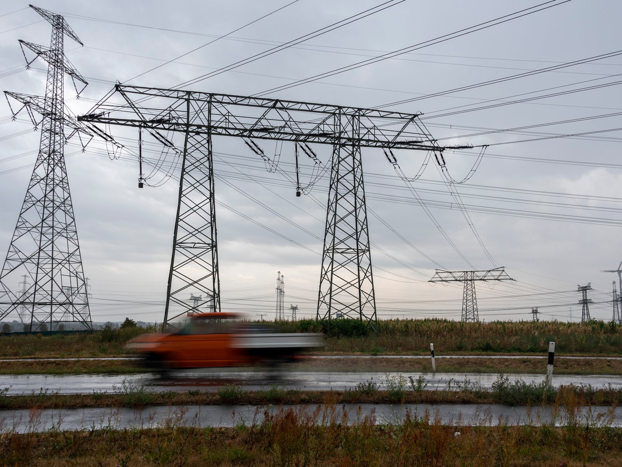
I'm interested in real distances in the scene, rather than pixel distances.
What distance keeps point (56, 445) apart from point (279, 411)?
134 inches

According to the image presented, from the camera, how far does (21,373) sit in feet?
60.2

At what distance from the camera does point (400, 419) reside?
340 inches

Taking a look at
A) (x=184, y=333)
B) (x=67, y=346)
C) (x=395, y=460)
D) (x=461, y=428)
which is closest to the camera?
(x=395, y=460)

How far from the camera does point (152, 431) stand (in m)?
7.83

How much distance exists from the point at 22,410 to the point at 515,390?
1101 centimetres

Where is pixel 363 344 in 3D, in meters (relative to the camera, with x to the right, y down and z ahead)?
(3.05, 6.37, 28.08)

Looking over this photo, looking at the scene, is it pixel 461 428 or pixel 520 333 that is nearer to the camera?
pixel 461 428

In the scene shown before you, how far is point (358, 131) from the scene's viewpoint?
101 feet

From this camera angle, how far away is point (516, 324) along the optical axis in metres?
40.9

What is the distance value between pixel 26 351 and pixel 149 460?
23.9m

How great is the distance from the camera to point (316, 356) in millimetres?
22945

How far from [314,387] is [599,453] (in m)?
7.45

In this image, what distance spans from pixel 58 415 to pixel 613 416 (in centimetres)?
1047

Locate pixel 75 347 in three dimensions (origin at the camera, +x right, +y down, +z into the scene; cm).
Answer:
(-1328, 646, 2839)

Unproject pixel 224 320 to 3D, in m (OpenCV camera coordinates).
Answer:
(-2.79, 2.84, 16.08)

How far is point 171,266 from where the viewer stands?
973 inches

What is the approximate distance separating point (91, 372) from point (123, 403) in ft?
25.3

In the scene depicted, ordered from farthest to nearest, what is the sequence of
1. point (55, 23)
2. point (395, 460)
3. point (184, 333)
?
point (55, 23) > point (184, 333) > point (395, 460)

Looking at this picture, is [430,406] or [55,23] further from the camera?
[55,23]

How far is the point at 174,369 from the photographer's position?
51.8 feet

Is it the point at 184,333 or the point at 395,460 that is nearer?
the point at 395,460

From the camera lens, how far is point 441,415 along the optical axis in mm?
9836
